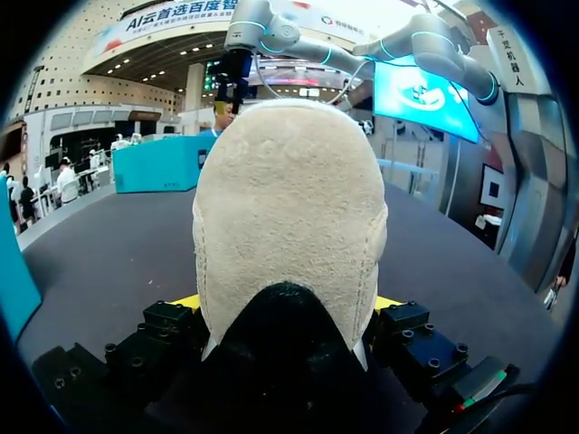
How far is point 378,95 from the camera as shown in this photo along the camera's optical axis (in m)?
1.132

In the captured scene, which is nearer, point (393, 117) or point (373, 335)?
point (373, 335)

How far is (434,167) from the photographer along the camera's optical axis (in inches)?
97.66

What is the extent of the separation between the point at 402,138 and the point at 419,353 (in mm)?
4642

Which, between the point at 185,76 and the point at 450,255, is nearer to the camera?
the point at 450,255

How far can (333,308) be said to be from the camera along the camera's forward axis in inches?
2.14

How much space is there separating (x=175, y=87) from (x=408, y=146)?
8168mm

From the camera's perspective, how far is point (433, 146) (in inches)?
95.29

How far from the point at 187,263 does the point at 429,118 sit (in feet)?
5.638

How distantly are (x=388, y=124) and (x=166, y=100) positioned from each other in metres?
7.908

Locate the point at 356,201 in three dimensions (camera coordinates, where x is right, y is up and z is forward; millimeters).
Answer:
(21, 6, 55)

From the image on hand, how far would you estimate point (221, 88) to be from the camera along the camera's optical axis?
369 millimetres

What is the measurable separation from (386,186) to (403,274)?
0.498 metres

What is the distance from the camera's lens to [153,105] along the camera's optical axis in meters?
4.980

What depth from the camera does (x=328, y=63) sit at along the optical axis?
1.712 ft

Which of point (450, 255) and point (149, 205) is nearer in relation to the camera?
point (450, 255)

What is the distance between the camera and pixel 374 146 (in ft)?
15.367

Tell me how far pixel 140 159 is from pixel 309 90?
1451 millimetres

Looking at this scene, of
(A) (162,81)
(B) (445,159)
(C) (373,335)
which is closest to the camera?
(C) (373,335)

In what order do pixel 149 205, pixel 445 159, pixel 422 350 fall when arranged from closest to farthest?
pixel 422 350
pixel 149 205
pixel 445 159

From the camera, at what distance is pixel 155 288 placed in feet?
0.429

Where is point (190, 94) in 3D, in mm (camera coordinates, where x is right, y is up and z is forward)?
(-3552, 4650, 5193)

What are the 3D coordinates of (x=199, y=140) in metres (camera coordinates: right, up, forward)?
(-0.244, 0.224, 0.456)
